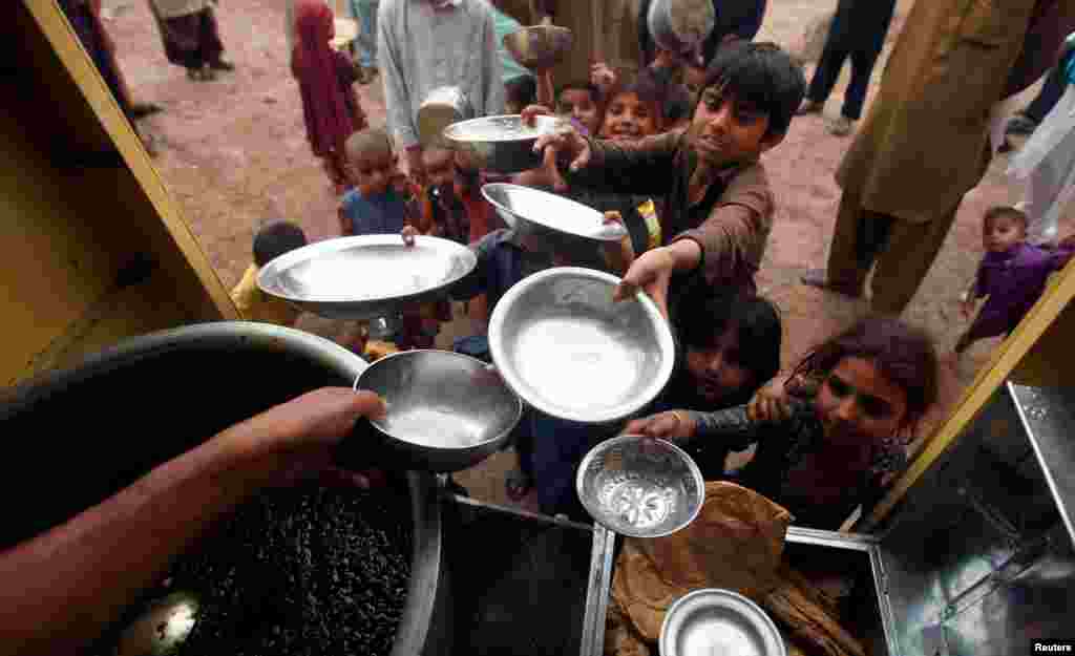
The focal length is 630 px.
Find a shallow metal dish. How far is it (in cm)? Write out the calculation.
Pixel: (365, 273)
Edges: (258, 284), (476, 265)
Size in the image = √((476 − 258)² + (284 − 265)²) = 219 px
Real size ≈ 30.0 cm
Depth = focal length × real size ÷ size in the image = 630 × 30.0 ÷ 219 = 86.3 cm
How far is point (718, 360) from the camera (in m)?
0.853
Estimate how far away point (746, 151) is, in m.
0.843
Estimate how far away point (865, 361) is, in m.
0.715
